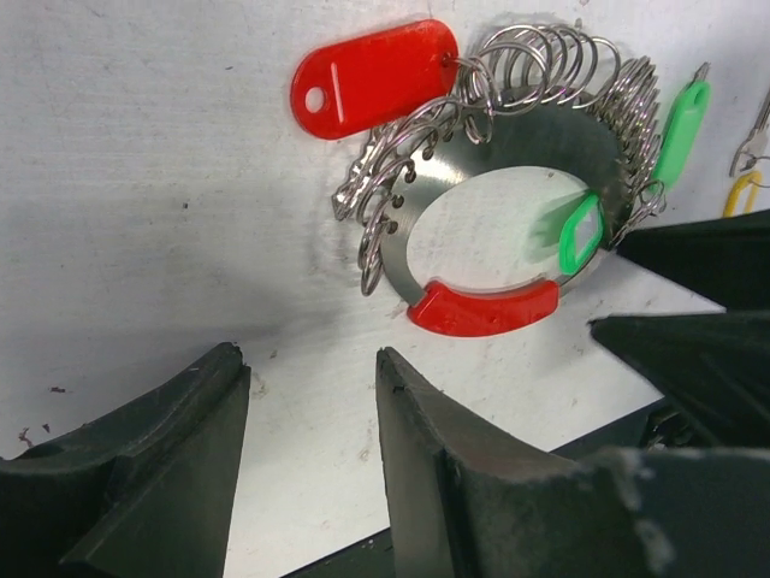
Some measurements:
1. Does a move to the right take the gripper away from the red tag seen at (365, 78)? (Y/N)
N.
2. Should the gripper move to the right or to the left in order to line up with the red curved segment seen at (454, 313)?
Right.
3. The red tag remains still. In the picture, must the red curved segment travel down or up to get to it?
Up.
